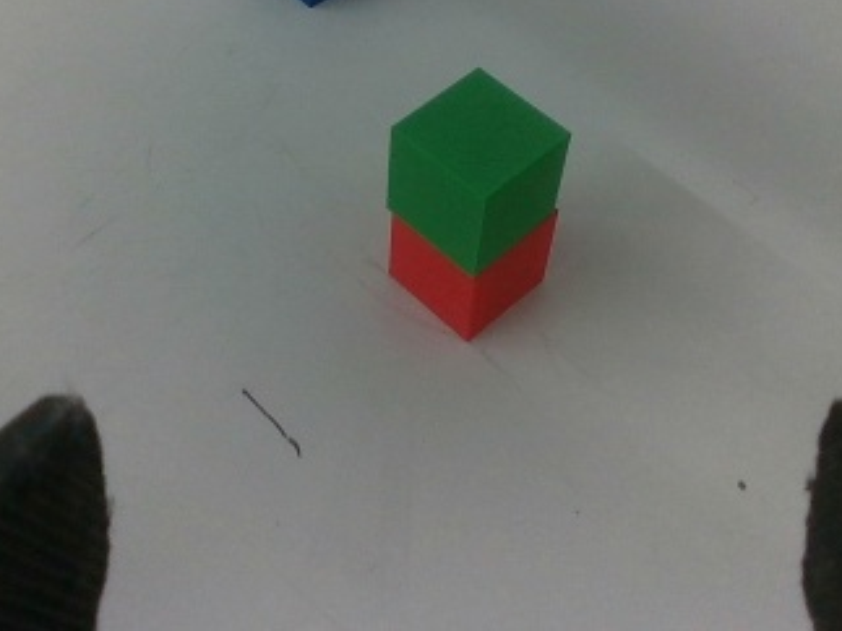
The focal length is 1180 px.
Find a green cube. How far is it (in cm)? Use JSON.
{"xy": [478, 157], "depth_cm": 44.8}
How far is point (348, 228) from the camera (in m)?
0.55
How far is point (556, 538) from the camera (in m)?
0.46
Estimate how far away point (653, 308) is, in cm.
53.3
